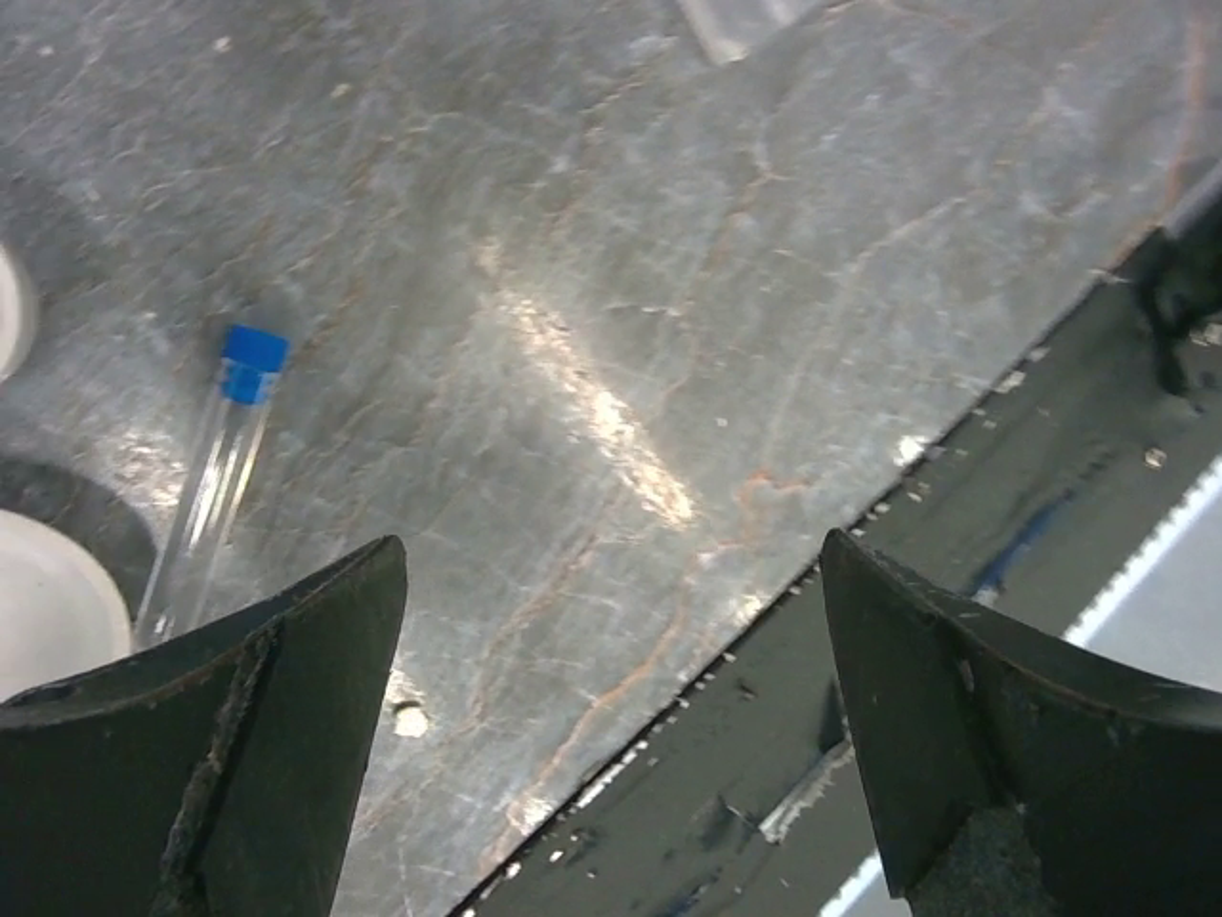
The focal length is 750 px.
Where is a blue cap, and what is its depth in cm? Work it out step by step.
Pixel: (252, 354)
Endpoints: (239, 402), (261, 331)
Size in pixels = √((261 - 239)² + (402 - 331)²) = 74 px
Actual size ≈ 1.8 cm
Depth = focal length · actual size / size in pixels = 750 · 1.8 / 74 = 18.2 cm
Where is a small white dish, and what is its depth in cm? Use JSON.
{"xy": [65, 625], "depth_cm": 16.1}
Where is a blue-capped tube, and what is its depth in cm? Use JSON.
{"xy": [176, 610], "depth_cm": 18.5}
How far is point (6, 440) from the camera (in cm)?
16.6
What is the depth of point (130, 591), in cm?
18.0
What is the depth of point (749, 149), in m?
0.224
